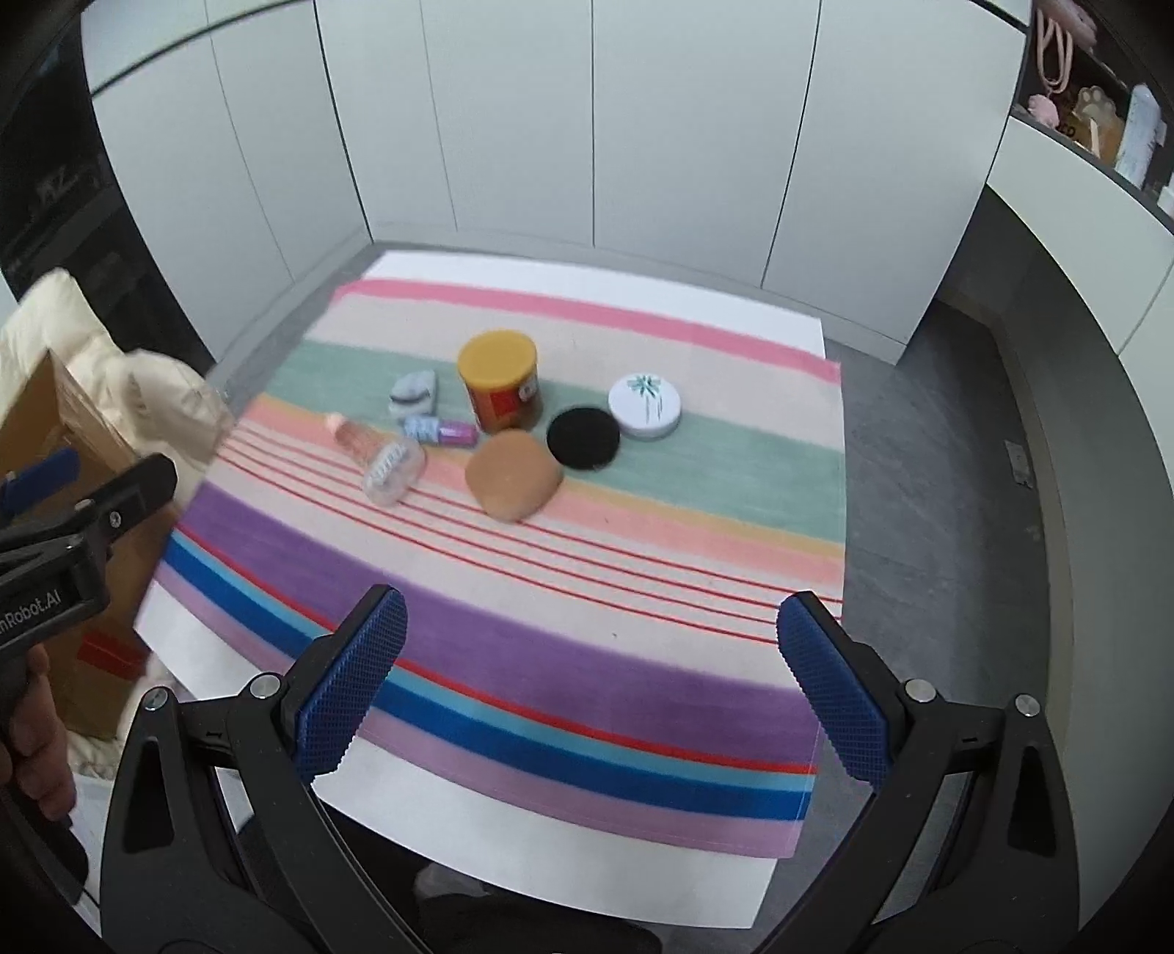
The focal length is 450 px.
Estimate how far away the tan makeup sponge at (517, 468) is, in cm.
31.6
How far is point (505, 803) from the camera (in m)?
0.20
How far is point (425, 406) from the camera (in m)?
0.34
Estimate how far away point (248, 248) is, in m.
0.94
